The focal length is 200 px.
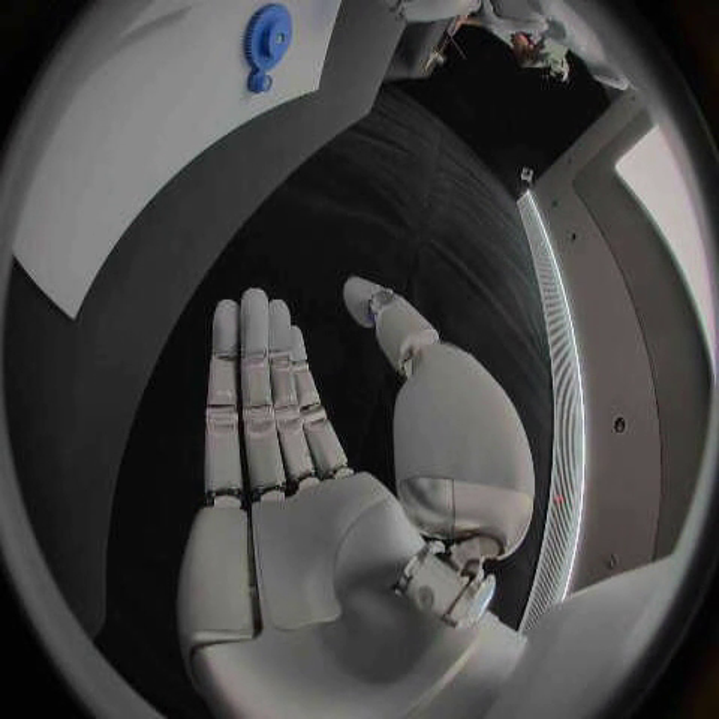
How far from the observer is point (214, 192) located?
173mm

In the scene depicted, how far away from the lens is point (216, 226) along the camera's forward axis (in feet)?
0.684

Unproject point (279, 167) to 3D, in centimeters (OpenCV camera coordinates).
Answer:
(-12.9, -26.3, 27.4)

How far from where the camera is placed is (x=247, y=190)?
233 mm

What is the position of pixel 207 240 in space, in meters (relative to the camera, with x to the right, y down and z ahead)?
(-0.189, -0.122, 0.203)

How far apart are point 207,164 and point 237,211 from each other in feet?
0.326

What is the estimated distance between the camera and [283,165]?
28.4 centimetres

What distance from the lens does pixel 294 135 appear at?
0.836 ft

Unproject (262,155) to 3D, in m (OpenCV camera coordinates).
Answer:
(-0.131, -0.234, 0.216)

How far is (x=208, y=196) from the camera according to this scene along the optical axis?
6.63 inches

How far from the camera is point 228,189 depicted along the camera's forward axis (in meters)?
0.193

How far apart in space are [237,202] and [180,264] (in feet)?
0.359

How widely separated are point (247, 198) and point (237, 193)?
3.1 centimetres

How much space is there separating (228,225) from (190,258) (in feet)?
0.238

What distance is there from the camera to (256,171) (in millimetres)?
226

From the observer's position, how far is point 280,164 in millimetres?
273
